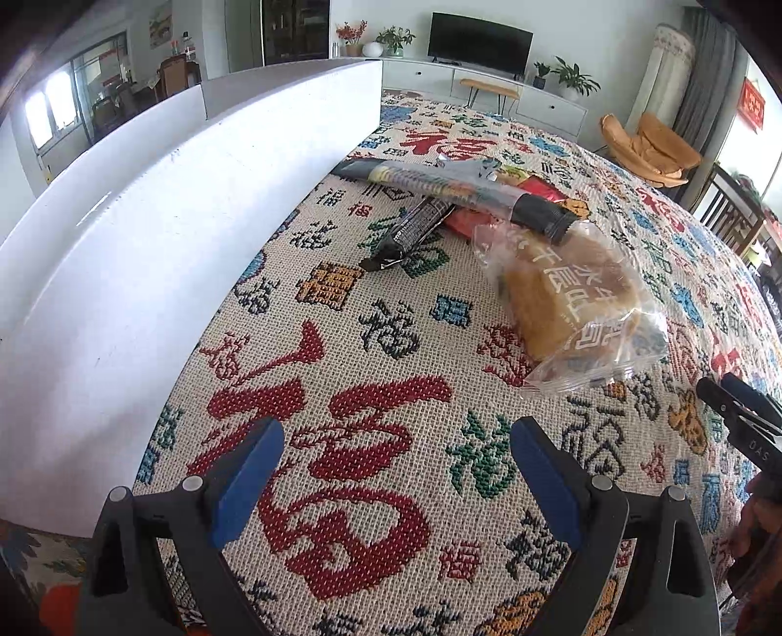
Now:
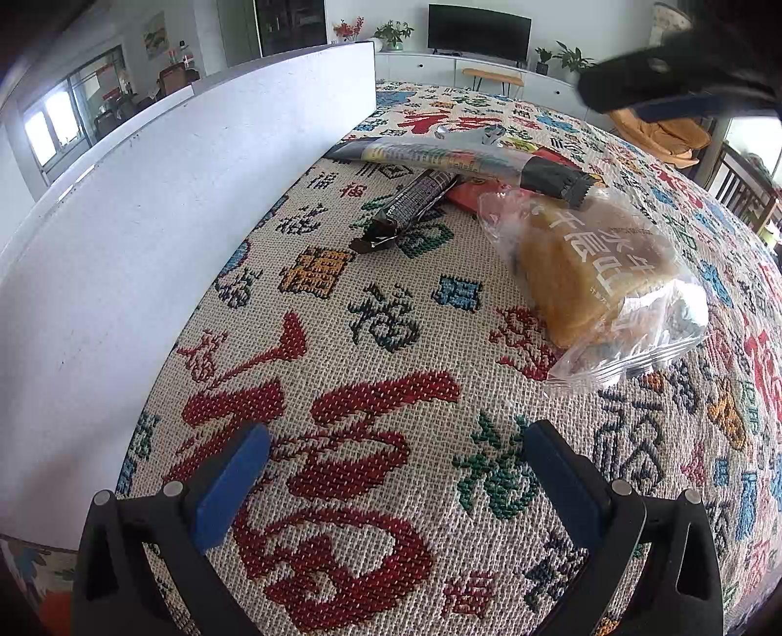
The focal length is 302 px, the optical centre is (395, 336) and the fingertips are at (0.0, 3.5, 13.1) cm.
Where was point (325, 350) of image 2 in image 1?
[340, 355]
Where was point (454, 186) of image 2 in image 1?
[452, 213]
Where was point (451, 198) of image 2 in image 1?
[448, 224]
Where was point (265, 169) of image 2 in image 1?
[280, 184]
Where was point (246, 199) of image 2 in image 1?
[263, 212]
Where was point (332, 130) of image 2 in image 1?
[339, 147]
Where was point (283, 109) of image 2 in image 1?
[299, 128]
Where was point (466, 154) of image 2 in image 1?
[465, 188]
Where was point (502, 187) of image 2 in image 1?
[494, 219]
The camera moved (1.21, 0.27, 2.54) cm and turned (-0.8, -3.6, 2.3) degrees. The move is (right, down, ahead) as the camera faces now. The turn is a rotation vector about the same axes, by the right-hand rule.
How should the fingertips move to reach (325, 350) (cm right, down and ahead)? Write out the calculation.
Match in image 1: (340, 355)
Lens distortion: small
With the camera's turn undone = (340, 355) rotated by (0.8, 3.6, -2.3) degrees = (360, 352)
Parallax in x = 360 − 325 = 35 px
Pixels from centre = 360 − 395 = -35 px
Depth = (focal length × move right − pixels from centre × move ahead) ÷ parallax = (302 × 1.21 − (-35) × 2.54) ÷ 35 = (365.42 − (-88.9)) ÷ 35 = 454.32 ÷ 35 = 13.0 cm
Right of the camera = (x − centre x) × depth ÷ focal length = (325 − 395) × 13.0 ÷ 302 = -3.0 cm
Down from the camera = (y − centre y) × depth ÷ focal length = (350 − 336) × 13.0 ÷ 302 = 0.6 cm
Offset = (right, down, depth) − fingertips = (-3.0, 0.6, 13.0) − (0.0, 3.5, 13.1) = (-3.0, -2.9, -0.1) cm
Between the fingers? no
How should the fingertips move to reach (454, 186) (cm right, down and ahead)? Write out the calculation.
Match in image 1: (452, 213)
Lens distortion: too large to triangulate
Estimated depth ≈ 17.7 cm
Right of the camera ≈ 3.9 cm
Down from the camera ≈ -9.8 cm
Offset = (right, down, depth) − fingertips = (3.9, -9.8, 17.7) − (0.0, 3.5, 13.1) = (3.9, -13.3, 4.6) cm
Between the fingers? no
